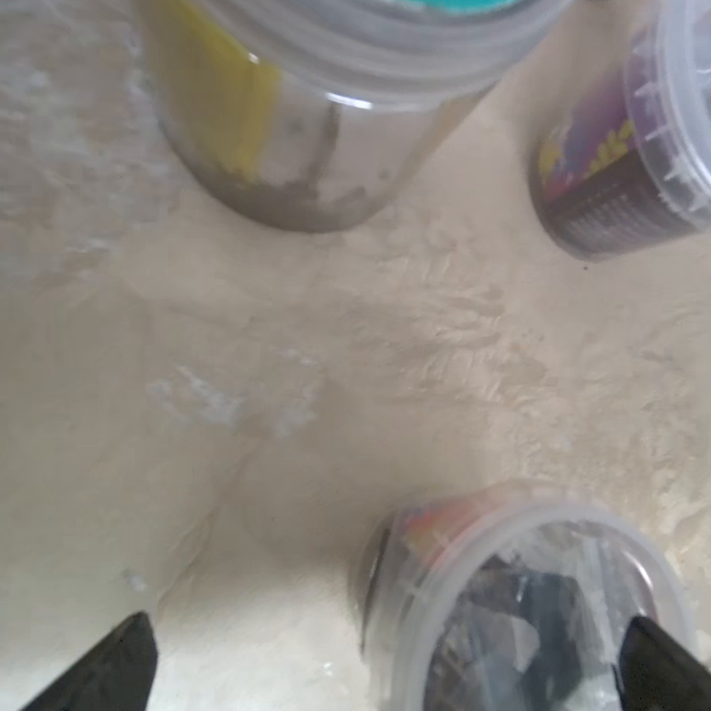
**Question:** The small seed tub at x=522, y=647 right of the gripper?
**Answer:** Yes.

